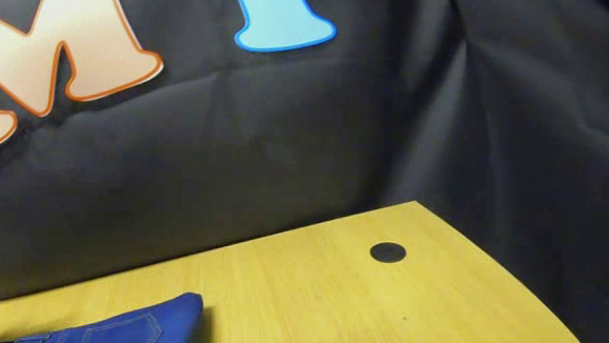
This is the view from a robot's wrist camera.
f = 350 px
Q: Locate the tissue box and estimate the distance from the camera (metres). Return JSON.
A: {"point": null, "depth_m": null}
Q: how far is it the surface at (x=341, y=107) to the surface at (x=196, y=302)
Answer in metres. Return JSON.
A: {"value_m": 0.447}
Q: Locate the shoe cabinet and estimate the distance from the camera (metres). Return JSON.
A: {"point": null, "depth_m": null}
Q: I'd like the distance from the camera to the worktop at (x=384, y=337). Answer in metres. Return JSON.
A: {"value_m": 0.340}
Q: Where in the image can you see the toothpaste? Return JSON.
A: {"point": null}
